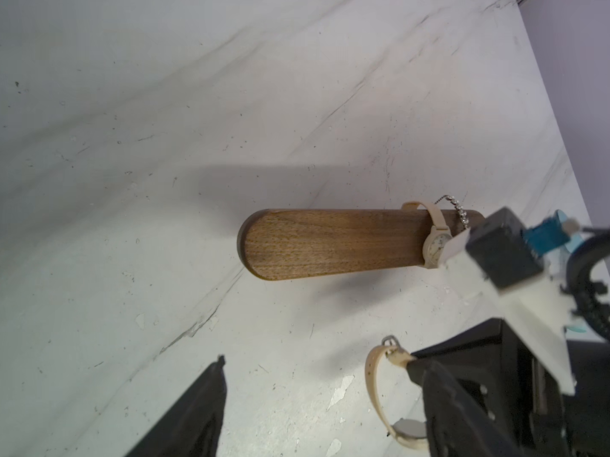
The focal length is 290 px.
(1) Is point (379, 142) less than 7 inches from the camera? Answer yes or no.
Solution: no
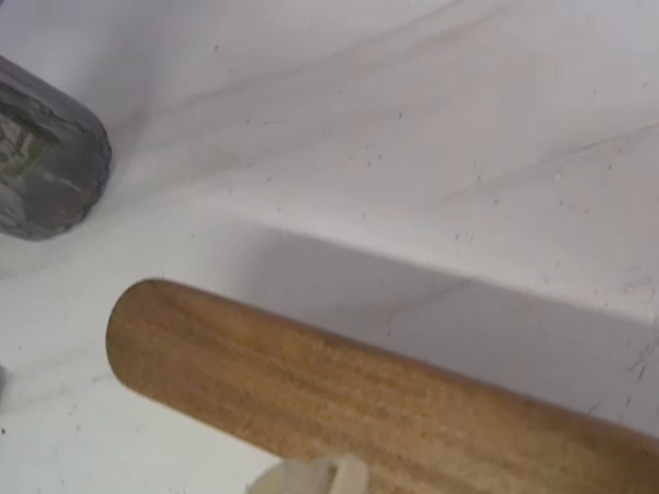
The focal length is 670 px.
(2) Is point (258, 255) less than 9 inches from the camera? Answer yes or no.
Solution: no
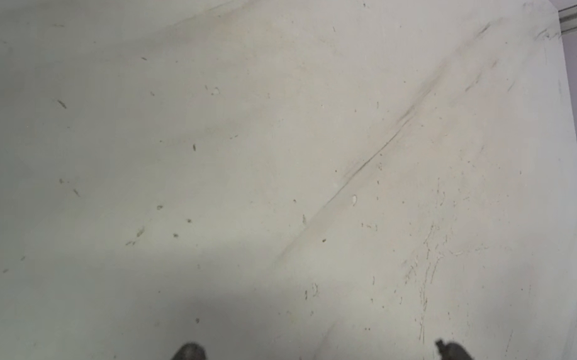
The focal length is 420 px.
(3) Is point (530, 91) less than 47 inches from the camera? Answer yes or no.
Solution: yes
